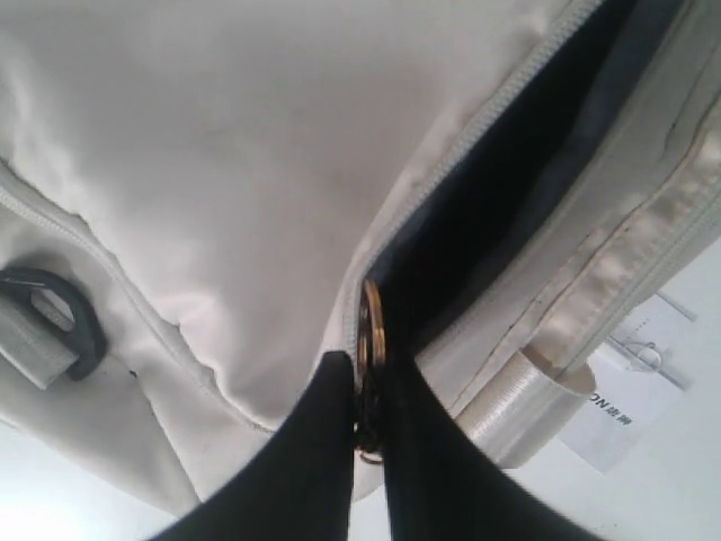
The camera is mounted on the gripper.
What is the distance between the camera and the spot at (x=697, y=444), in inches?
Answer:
It's 12.9 in away.
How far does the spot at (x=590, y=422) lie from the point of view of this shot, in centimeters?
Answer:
I'd estimate 33.9 cm.
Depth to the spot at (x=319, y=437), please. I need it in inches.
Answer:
Close to 3.2 in.
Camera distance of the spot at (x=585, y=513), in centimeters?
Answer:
I'd estimate 34.9 cm.
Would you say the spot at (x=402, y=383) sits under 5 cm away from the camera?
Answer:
no
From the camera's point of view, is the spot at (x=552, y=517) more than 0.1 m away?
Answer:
no
